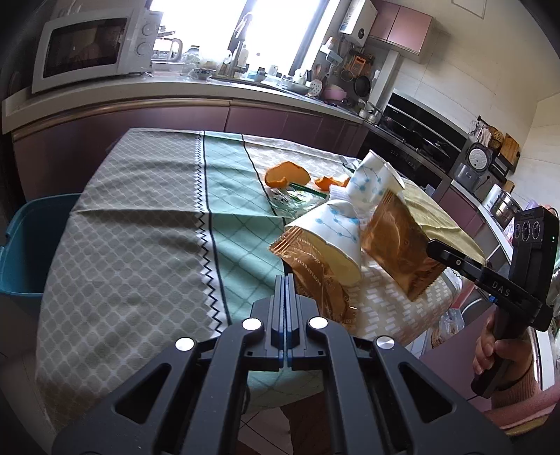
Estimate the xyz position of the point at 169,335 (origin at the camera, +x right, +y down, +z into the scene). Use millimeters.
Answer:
(-79, 76, 120)

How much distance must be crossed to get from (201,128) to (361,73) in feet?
6.78

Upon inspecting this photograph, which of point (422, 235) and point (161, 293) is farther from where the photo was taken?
point (422, 235)

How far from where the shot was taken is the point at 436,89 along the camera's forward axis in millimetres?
1435

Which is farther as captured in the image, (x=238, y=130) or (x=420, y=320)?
(x=238, y=130)

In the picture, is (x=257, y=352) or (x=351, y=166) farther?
(x=351, y=166)

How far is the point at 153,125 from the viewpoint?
0.49m

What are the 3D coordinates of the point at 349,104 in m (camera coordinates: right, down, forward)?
(0.690, -1.263, 1.901)

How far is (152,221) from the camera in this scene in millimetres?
187

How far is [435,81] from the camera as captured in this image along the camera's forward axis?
139.9 centimetres

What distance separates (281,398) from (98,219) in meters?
0.23

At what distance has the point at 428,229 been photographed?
1.393 feet

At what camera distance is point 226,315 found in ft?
0.49

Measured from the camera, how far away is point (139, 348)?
103mm

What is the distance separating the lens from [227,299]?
16.2 centimetres

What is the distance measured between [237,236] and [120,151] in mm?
253

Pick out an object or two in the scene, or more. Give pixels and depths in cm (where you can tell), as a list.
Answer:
- blue plastic bin [30,242]
- crumpled gold foil wrapper [315,277]: 16.9 cm
- cloth-covered worktop [140,228]: 17.6 cm

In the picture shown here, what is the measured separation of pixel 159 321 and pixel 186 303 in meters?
0.03
